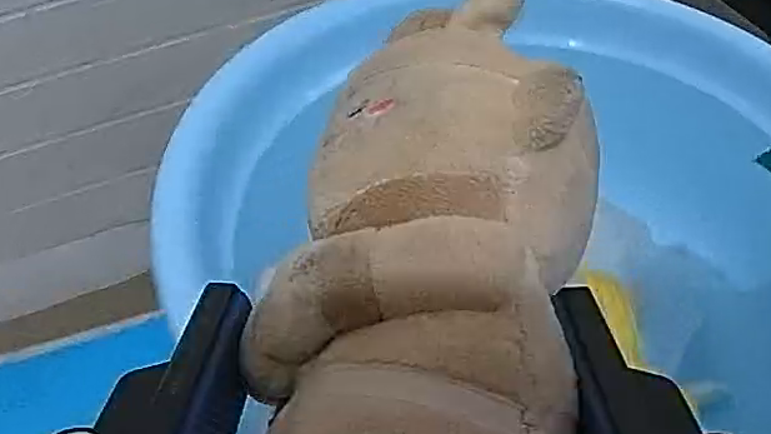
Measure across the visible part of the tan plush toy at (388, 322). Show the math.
Physical size ≈ 4.1 cm
Opposite edges: (251, 319), (557, 327)
Size in pixels = √((557 - 251)² + (327 - 319)²) = 306 px
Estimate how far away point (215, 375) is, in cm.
9.3
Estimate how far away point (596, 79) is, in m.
0.325
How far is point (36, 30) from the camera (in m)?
0.636
